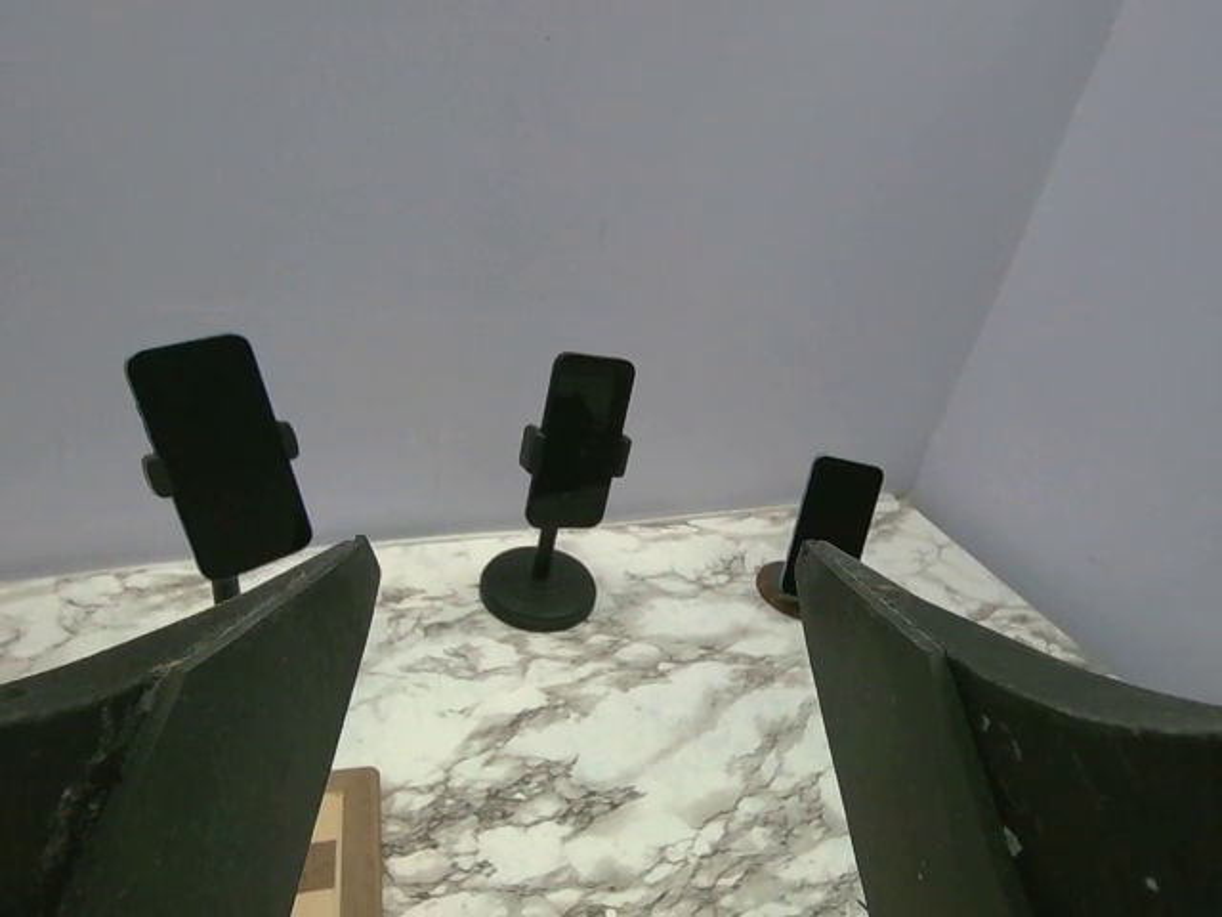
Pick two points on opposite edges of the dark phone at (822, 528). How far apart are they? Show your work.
Real size ≈ 6.8 cm
Endpoints: (799, 522), (865, 540)
Apparent size = √((865 - 799)² + (540 - 522)²) = 68 px
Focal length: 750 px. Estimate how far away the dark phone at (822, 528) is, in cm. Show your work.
Depth = focal length × real size / apparent size = 750 × 6.8 / 68 = 75.0 cm
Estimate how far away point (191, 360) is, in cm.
44.1
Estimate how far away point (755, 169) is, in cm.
70.7
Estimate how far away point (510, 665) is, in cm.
64.0
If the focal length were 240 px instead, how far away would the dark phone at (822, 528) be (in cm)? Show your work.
Depth = focal length × real size / apparent size = 240 × 6.8 / 68 = 24.0 cm
